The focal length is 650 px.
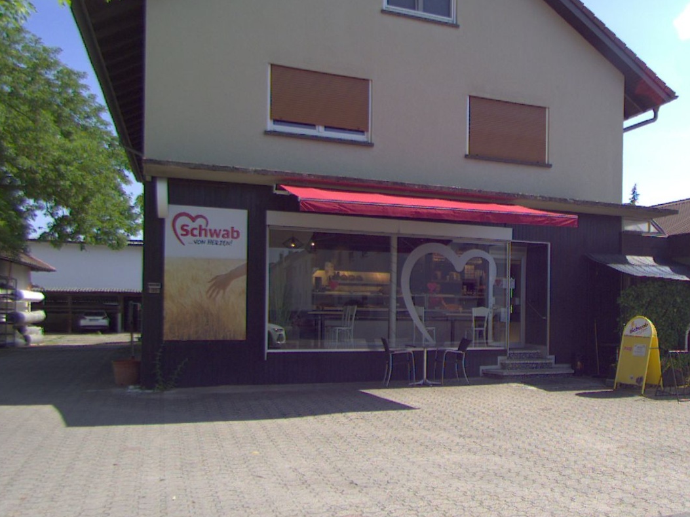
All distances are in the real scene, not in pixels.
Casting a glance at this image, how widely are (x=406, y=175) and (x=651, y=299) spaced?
5.60 meters

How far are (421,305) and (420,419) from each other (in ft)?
23.1

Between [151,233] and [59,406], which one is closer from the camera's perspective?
[59,406]

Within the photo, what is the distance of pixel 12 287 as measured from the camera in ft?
86.7

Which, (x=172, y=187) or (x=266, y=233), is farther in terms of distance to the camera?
(x=266, y=233)

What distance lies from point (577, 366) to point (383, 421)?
647cm

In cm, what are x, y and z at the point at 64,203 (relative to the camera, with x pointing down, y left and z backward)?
(-220, 1186, -3070)

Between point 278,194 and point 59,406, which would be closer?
point 59,406

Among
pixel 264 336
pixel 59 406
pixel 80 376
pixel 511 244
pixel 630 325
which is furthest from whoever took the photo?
pixel 511 244

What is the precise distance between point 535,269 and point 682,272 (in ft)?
10.3

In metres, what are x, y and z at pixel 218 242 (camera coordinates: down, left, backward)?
(-0.25, 2.18, -12.08)

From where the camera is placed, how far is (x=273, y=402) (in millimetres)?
10093

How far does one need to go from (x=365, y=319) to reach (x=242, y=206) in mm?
4461

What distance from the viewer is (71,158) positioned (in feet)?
104

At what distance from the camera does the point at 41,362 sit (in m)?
16.2

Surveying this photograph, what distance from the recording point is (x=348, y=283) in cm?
1784

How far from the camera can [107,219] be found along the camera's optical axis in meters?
35.2

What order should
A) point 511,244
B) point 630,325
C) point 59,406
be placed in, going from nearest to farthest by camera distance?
point 59,406, point 630,325, point 511,244

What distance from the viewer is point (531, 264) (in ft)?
47.3

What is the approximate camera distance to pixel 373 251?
1811 centimetres

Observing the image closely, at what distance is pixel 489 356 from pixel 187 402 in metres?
6.10

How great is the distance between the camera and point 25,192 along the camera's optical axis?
3513cm

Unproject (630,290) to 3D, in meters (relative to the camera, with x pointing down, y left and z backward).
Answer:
(0.60, -5.78, -12.39)
